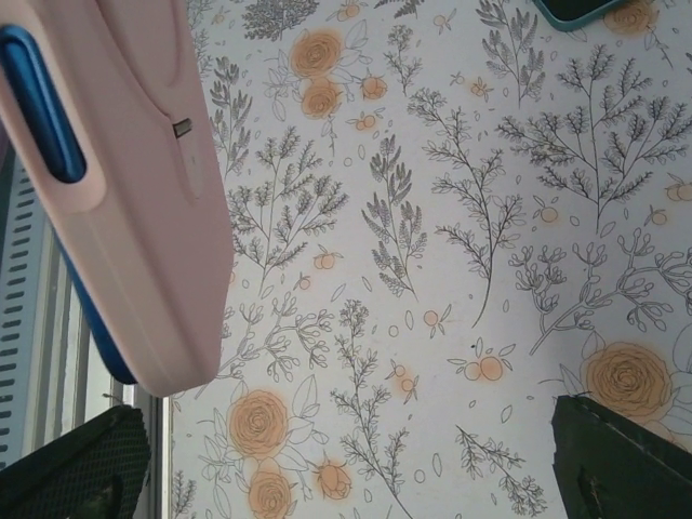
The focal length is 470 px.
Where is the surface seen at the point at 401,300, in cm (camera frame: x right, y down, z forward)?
(3.3, 2.4, 27.5)

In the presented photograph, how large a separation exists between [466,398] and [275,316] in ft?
0.41

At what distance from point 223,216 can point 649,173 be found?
24.2 centimetres

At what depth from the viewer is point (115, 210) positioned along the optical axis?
2.56 inches

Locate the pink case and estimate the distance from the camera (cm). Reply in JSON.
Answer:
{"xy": [132, 184], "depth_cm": 6.8}

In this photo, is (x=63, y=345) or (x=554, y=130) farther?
(x=63, y=345)

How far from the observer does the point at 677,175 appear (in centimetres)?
25.2

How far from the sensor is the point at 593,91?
0.912 ft

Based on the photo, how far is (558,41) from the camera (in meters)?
0.29

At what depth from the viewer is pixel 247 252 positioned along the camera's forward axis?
31.2cm

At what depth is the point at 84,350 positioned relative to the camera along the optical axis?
32.5 centimetres

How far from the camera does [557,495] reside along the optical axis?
226 millimetres

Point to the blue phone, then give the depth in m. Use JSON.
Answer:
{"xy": [44, 106], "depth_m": 0.059}

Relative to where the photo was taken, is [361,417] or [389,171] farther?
[389,171]

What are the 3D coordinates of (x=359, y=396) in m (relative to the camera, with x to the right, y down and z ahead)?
(0.008, 0.079, 0.266)

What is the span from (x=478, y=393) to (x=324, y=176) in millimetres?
166

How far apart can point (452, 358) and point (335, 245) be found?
99 mm

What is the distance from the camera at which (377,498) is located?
24.8 cm

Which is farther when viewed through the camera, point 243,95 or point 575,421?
point 243,95
